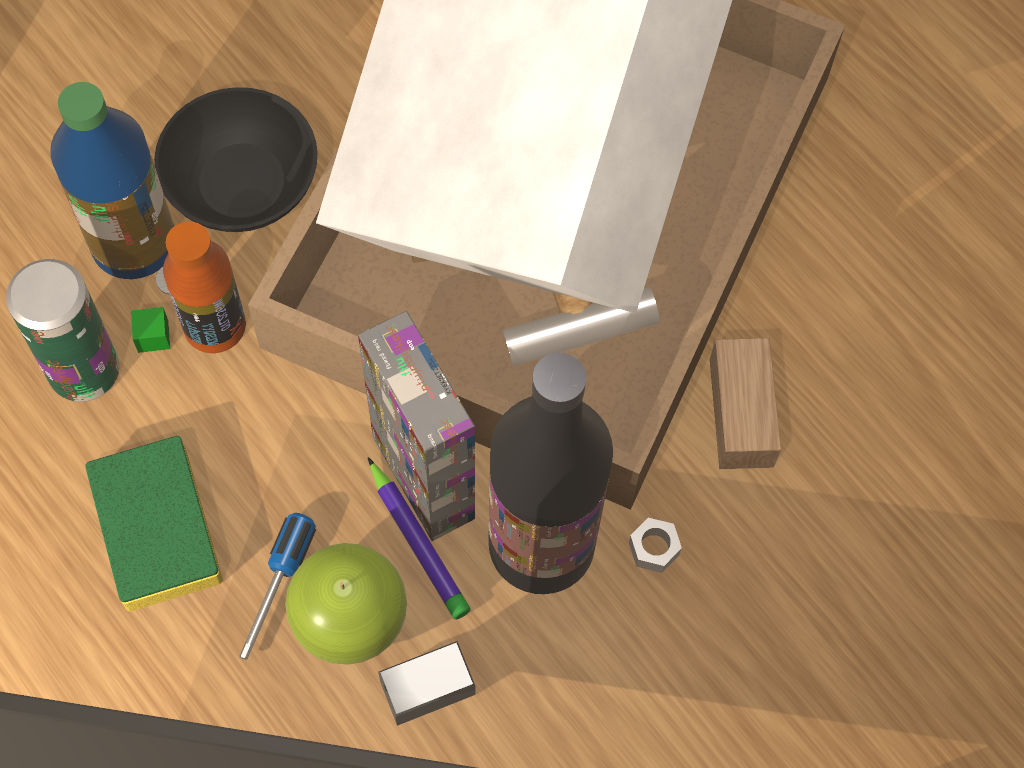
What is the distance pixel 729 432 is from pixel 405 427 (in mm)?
261

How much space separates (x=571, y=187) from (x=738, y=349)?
24.4cm

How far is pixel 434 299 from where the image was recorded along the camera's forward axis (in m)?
1.363

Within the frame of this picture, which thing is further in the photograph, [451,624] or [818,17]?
[818,17]

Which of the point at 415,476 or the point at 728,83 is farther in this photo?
the point at 728,83

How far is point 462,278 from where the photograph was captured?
137.1 centimetres

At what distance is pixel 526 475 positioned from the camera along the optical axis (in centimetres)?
109.4

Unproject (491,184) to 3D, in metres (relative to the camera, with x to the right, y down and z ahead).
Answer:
(-0.013, -0.129, 1.176)

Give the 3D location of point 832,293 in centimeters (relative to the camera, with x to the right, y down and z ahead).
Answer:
(24.3, -6.8, 137.5)

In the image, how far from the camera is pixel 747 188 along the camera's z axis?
140.5 cm

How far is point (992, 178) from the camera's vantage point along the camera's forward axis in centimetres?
141.6

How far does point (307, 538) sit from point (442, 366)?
167 millimetres

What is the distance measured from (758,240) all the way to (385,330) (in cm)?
36.6

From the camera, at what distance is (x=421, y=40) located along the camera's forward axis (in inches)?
49.06

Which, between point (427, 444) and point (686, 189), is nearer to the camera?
point (427, 444)

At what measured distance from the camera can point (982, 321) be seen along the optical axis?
136.8 cm

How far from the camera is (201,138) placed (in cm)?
140.1
